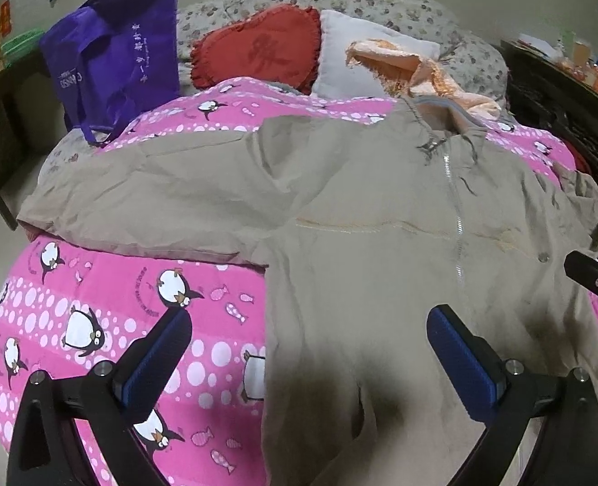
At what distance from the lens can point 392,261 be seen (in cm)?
25.7

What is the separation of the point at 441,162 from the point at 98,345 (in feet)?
1.448

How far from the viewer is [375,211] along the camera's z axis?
0.280 meters

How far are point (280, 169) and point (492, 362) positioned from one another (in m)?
0.270

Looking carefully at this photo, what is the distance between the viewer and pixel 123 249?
0.256 metres

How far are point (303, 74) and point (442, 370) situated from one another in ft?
2.612

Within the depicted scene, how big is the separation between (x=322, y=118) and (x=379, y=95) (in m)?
0.475

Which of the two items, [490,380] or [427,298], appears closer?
[490,380]

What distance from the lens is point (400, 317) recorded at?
23.2cm

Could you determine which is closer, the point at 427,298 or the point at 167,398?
the point at 167,398

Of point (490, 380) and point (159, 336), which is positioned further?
point (159, 336)

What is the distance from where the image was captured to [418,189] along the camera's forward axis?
293 mm

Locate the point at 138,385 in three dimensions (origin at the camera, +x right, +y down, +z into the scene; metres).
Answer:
(-0.047, 0.043, 0.065)

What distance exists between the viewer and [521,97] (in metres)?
0.794

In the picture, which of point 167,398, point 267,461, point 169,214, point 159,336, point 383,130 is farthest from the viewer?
point 383,130

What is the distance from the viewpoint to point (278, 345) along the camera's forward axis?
7.93 inches

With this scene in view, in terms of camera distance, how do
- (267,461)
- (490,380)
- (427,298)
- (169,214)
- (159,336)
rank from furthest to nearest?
(169,214) > (427,298) > (267,461) > (159,336) > (490,380)

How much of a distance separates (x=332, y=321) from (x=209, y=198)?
175mm

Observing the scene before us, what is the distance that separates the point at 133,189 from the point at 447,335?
0.348 meters

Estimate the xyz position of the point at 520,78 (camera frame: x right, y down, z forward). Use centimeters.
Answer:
(96.9, -70.5, 76.6)

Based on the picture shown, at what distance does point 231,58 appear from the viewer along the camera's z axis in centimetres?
65.6

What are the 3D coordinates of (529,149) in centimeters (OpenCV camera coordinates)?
(52.7, -20.6, 44.9)

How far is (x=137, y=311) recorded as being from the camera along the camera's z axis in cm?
23.4
